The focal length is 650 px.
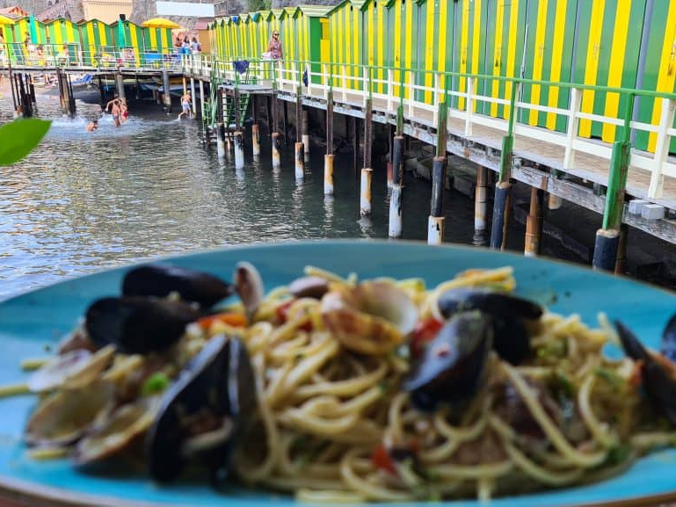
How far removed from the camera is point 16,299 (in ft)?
7.03

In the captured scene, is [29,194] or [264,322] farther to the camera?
[29,194]

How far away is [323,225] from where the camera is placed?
18398 millimetres

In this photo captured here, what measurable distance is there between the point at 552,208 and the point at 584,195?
572 centimetres

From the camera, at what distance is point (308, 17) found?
31.3 metres

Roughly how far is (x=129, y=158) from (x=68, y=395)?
91.3 feet

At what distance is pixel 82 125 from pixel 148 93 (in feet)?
69.4

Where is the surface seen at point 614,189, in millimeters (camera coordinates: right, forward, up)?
(3420, 7862, 793)

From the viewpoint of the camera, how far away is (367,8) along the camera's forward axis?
25849mm

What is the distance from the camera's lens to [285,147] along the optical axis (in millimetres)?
31369

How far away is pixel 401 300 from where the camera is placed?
81.5 inches

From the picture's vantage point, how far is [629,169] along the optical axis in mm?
10474

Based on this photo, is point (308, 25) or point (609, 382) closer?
point (609, 382)

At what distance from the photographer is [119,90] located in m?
42.7

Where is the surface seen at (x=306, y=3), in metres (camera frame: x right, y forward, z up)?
(-2.45, 51.29, 19.58)

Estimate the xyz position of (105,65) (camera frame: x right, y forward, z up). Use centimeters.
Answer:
(-1630, 4690, 1325)

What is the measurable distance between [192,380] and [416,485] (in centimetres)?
61

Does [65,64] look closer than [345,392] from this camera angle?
No

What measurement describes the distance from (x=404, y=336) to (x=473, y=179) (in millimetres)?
18600

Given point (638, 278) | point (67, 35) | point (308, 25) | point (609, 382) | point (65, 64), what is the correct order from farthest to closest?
point (67, 35), point (65, 64), point (308, 25), point (638, 278), point (609, 382)

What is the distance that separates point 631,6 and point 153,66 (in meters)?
39.2

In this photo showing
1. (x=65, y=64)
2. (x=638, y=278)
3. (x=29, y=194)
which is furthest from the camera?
(x=65, y=64)

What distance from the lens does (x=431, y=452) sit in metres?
1.67
